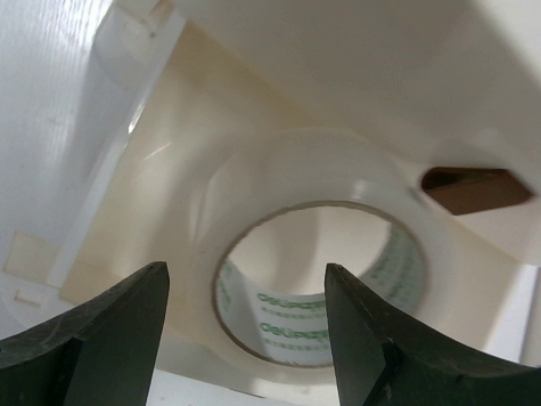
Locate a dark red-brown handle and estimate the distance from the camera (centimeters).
x=475, y=188, 16 cm
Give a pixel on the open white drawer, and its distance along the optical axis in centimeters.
x=145, y=179, 30 cm
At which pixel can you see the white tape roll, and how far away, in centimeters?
x=313, y=277, 37 cm
